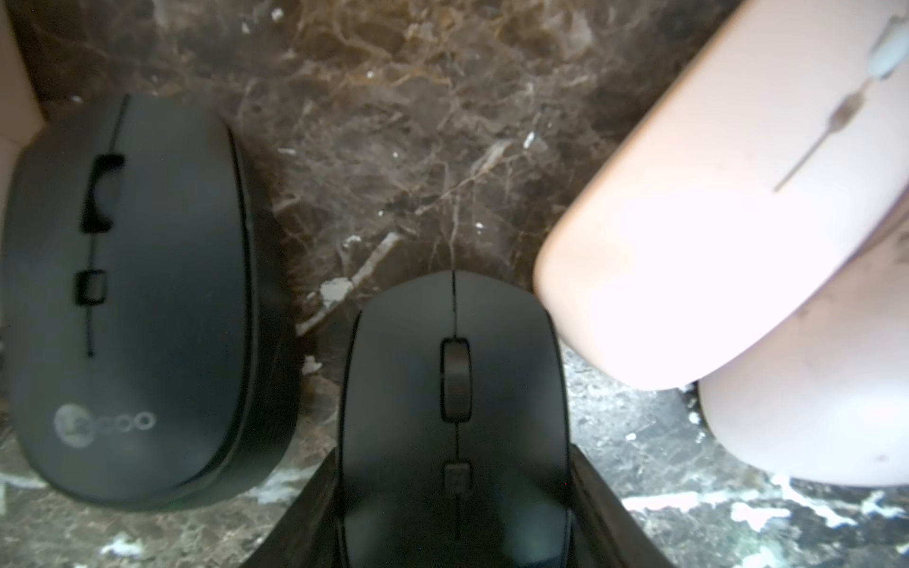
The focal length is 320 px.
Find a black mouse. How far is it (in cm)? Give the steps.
Position in the image: (456, 478)
Opposite edges: (340, 419), (566, 419)
Size in pixels = 566 - 340 = 226 px
Real size ≈ 5.3 cm
Distance = focal length · real size / size in pixels = 320 · 5.3 / 226 = 7.5 cm
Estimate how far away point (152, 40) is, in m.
0.084
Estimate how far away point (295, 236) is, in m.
0.091
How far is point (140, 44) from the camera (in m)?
0.084
